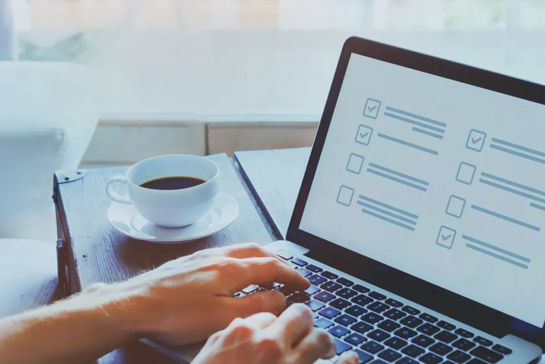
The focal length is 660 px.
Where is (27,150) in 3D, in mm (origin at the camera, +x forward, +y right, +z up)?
(1242, -451, 58)

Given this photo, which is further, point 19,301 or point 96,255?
point 19,301

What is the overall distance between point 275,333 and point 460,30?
1.37m

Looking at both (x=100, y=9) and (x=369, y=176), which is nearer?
(x=369, y=176)

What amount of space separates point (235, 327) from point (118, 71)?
4.32 feet

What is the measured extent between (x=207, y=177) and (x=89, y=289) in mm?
258

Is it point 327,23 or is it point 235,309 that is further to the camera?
point 327,23

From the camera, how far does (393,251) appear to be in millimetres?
761

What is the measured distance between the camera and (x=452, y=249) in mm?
717

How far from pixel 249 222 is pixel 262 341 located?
1.24ft

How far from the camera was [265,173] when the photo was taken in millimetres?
1129

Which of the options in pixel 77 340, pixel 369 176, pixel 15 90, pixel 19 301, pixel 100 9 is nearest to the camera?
pixel 77 340

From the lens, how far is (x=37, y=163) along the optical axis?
125 cm

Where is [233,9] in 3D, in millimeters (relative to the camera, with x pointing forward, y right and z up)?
(1720, -100, 441)

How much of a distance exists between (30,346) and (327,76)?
4.29 ft

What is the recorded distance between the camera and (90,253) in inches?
34.3

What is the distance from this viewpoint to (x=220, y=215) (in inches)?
36.9

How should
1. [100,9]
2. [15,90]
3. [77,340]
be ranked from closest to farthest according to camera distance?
[77,340], [15,90], [100,9]

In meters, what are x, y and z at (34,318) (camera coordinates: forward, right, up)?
(0.66, -0.24, -0.14)

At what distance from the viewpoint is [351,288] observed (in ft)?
2.45

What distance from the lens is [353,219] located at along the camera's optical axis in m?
0.80

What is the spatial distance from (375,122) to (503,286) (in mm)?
248

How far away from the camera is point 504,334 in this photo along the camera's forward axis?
0.66 metres
